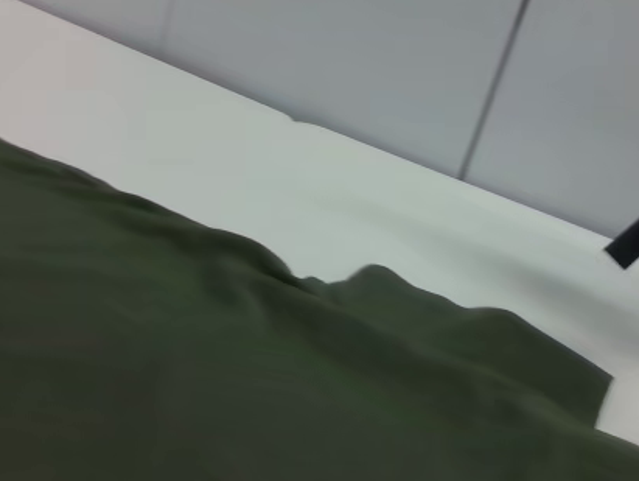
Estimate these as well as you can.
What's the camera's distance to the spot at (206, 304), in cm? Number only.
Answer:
55.5
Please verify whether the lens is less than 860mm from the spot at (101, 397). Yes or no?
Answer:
yes
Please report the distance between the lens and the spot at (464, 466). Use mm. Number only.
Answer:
473
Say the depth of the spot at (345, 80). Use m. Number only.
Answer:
0.977
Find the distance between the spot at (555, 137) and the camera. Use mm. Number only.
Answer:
902
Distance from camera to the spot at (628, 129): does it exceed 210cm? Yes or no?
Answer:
no
